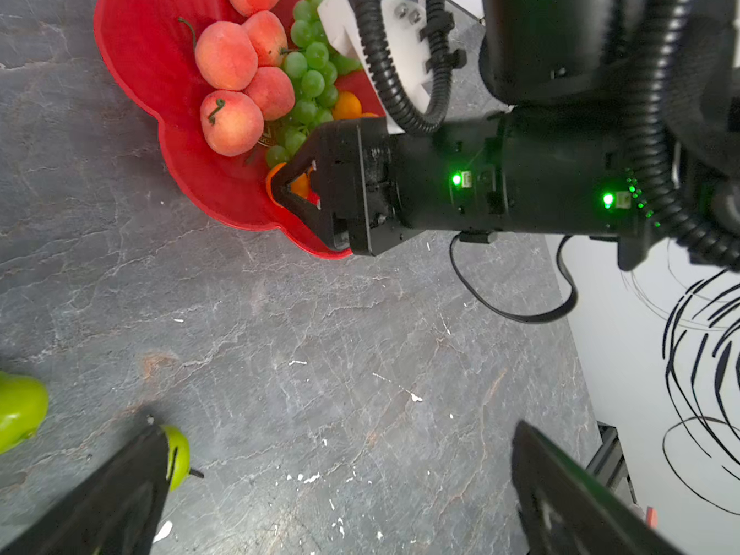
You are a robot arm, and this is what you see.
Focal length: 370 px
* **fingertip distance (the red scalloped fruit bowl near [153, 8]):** 26 centimeters
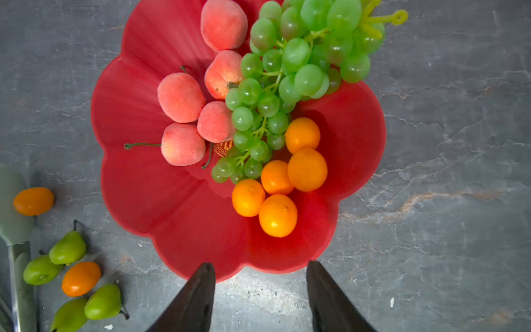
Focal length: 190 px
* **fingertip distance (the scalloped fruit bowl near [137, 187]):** 16 centimeters
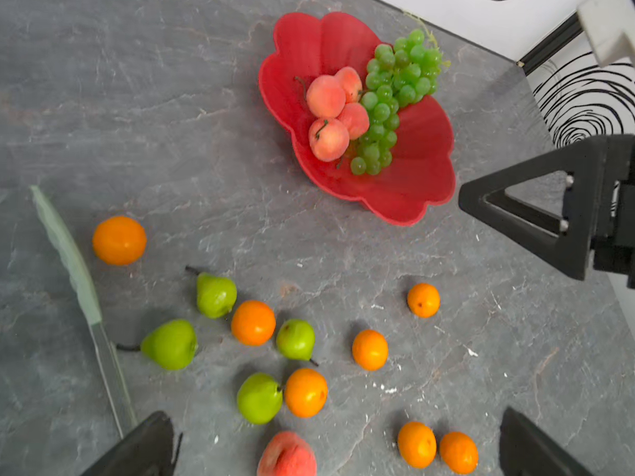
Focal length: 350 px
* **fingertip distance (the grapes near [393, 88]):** 40 centimeters
